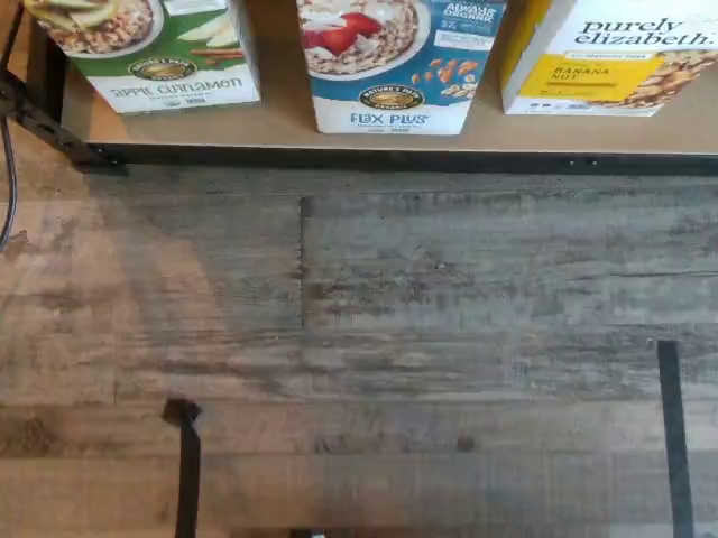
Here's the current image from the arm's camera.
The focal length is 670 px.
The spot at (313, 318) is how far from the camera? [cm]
Roughly 65.4 cm from the viewpoint.
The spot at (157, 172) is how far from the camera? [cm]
Roughly 67.1 cm from the viewpoint.
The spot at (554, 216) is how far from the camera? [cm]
Roughly 66.5 cm from the viewpoint.
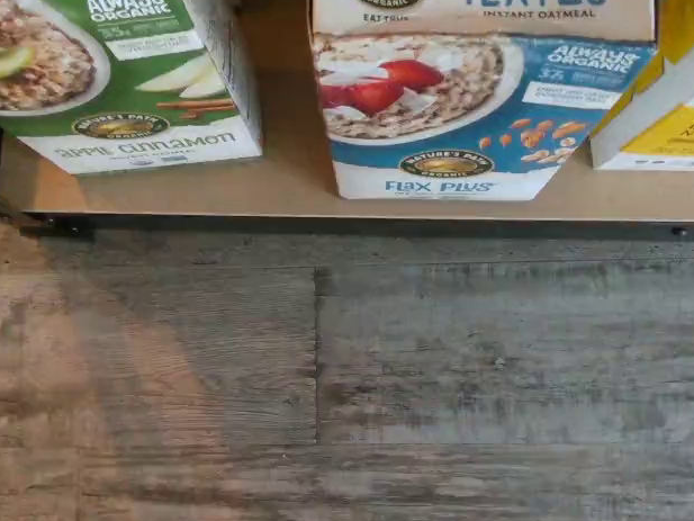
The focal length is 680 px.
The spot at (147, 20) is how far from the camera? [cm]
Roughly 27.0 cm from the viewpoint.
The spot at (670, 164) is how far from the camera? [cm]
Roughly 41.5 cm from the viewpoint.
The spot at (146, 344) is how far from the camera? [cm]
Roughly 51.6 cm from the viewpoint.
